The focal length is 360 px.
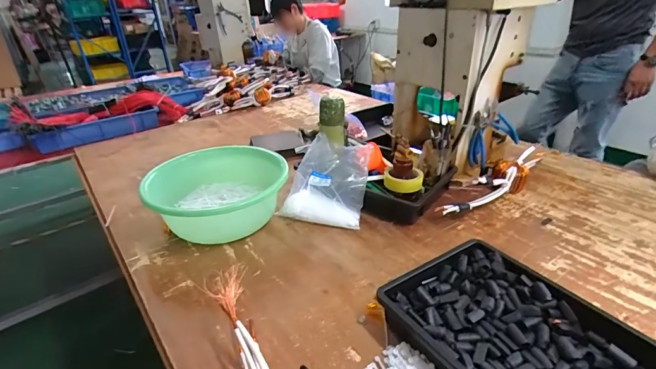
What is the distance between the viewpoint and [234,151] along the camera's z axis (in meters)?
0.943

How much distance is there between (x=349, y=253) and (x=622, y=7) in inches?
59.40

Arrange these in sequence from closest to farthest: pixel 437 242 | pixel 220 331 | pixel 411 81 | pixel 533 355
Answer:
pixel 533 355
pixel 220 331
pixel 437 242
pixel 411 81

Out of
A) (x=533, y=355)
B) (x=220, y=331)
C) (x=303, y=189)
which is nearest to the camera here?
(x=533, y=355)

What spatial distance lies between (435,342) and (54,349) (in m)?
1.519

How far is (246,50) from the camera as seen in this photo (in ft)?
6.362

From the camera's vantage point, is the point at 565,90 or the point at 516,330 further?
the point at 565,90

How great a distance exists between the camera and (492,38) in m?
0.838

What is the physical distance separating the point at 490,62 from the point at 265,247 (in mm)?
678

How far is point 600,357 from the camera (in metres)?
0.480

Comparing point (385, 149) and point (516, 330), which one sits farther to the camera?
point (385, 149)

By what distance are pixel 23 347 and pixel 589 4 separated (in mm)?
2582

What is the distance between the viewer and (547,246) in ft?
2.440

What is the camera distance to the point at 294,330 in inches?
22.90

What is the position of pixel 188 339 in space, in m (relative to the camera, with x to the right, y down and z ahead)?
(-0.222, 0.247, 0.577)

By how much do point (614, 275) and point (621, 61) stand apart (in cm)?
121.8

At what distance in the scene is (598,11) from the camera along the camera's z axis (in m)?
1.453

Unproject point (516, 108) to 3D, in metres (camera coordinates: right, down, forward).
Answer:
(0.920, -0.368, 1.770)

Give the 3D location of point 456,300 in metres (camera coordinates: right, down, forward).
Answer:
(0.206, 0.185, 0.580)

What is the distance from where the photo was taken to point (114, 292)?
155.8cm

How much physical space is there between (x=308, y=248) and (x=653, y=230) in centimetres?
73.6

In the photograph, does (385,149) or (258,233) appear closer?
(258,233)

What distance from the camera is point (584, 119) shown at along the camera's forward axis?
62.78 inches
